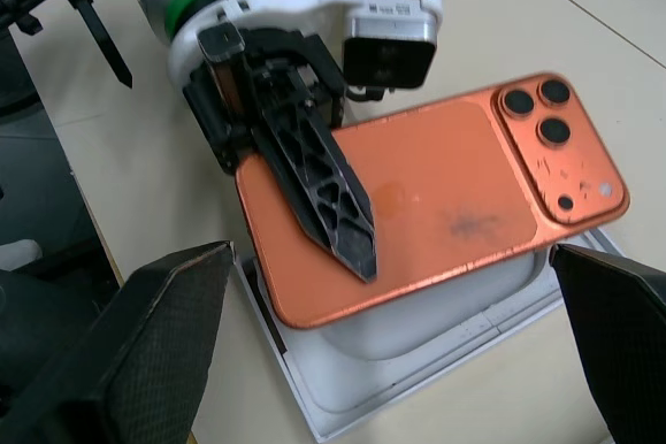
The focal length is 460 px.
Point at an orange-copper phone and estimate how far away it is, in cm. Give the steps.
Location: (479, 178)
Edge pixels: (408, 110), (457, 274)
Size in the image = √((457 − 408)² + (274 − 110)²) = 171 px
True size ≈ 7.4 cm
Depth = focal length × true size / size in the image = 460 × 7.4 / 171 = 19.9 cm
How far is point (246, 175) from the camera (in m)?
0.177
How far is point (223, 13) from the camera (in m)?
0.173
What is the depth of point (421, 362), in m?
0.210
